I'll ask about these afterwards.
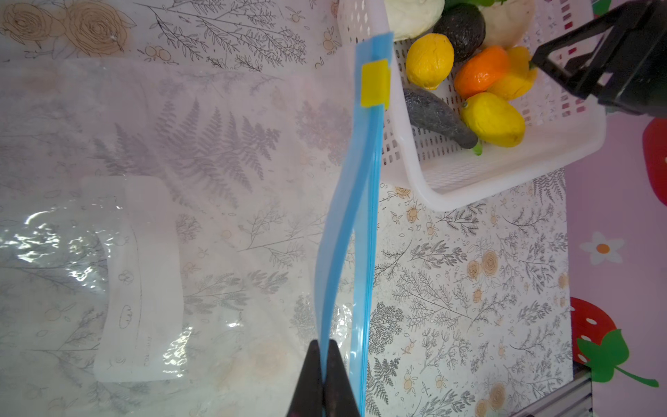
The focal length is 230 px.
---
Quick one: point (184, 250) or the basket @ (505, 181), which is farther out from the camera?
The basket @ (505, 181).
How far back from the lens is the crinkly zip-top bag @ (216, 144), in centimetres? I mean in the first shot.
22.6 centimeters.
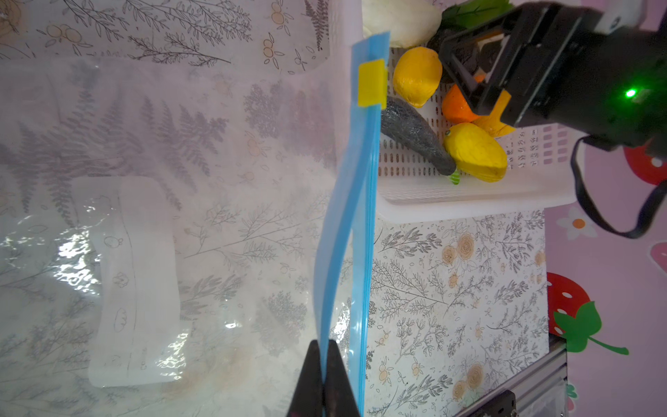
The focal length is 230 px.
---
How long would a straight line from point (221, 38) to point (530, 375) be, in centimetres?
70.4 centimeters.
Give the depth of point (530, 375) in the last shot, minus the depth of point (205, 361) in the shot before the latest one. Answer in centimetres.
23.0 centimeters.
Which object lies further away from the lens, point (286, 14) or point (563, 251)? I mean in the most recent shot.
Point (563, 251).
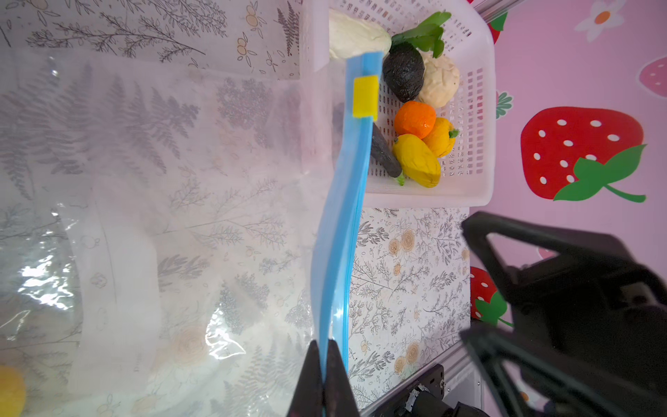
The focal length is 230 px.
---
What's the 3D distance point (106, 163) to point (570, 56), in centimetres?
76.2 centimeters.
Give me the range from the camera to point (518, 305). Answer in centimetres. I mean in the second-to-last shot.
43.2 centimeters.
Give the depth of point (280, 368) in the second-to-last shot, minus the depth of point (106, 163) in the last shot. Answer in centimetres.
5.1 centimeters.
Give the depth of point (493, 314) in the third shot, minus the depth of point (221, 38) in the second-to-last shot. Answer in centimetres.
37.2 centimeters.
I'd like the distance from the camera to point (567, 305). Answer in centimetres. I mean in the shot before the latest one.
49.6 centimeters.
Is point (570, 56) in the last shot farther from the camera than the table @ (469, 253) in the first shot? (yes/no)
Yes.
